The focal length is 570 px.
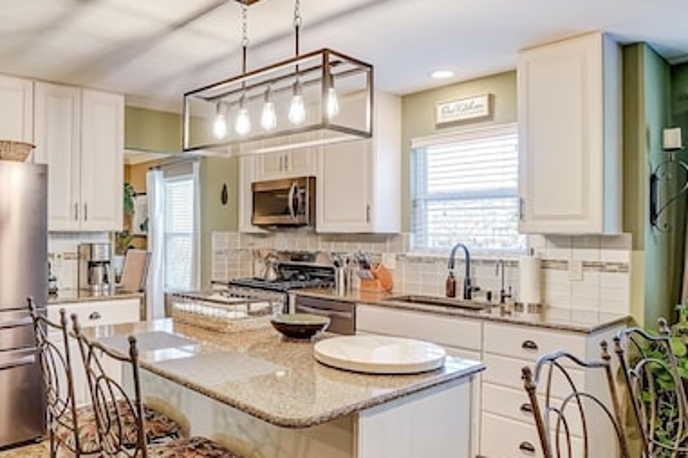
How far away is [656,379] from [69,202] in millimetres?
3913

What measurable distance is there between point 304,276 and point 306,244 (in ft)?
0.96

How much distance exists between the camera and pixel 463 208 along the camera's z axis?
4.21m

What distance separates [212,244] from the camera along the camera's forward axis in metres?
5.22

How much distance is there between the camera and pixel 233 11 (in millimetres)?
2810

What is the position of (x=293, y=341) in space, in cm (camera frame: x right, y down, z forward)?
(-21, 46, 229)

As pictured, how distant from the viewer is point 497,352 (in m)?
3.26

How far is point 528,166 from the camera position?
3.52m

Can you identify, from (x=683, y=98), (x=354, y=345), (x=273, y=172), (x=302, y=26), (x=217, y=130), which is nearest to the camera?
(x=354, y=345)

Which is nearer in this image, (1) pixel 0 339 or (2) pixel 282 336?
(2) pixel 282 336

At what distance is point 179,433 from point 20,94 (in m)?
2.89

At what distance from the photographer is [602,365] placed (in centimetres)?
157

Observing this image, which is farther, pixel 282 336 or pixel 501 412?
pixel 501 412

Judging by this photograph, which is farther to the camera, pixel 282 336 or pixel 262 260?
pixel 262 260

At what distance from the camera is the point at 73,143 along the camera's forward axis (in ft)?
13.3

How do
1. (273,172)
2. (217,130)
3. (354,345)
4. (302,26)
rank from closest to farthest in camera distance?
(354,345) < (217,130) < (302,26) < (273,172)

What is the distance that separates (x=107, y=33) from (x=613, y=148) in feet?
9.41

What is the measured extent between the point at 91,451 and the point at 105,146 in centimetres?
290

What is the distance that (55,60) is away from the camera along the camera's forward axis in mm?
3469

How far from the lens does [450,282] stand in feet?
13.3

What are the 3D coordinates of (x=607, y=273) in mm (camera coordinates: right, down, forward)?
(1511, 264, 3510)

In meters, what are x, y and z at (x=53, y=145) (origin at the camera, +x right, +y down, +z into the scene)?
(-2.14, -0.62, 3.95)

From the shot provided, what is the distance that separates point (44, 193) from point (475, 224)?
9.61 ft
